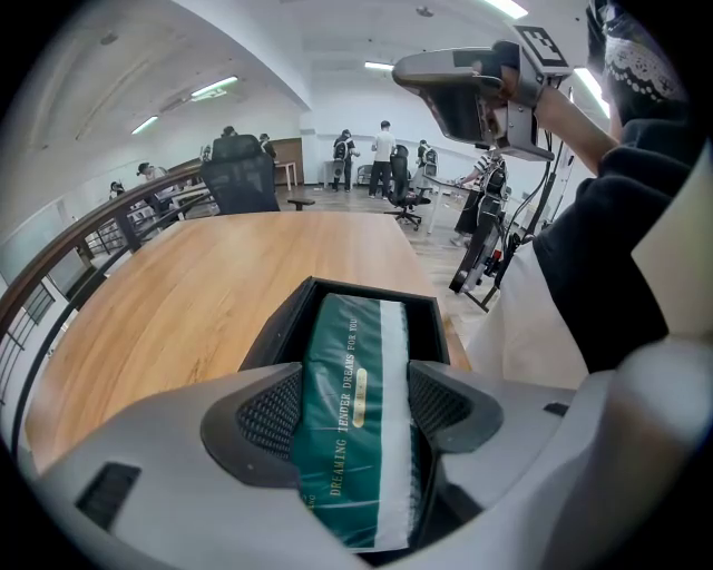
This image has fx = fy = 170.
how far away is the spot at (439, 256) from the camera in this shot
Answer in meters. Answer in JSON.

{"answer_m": 1.8}

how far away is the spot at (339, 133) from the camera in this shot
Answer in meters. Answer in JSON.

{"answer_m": 3.7}

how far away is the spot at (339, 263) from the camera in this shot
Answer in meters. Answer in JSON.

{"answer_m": 0.4}

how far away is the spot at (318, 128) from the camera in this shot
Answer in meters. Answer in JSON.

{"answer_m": 3.6}

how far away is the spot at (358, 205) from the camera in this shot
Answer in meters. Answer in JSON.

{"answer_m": 3.2}

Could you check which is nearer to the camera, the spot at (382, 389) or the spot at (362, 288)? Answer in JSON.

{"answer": "spot at (382, 389)"}

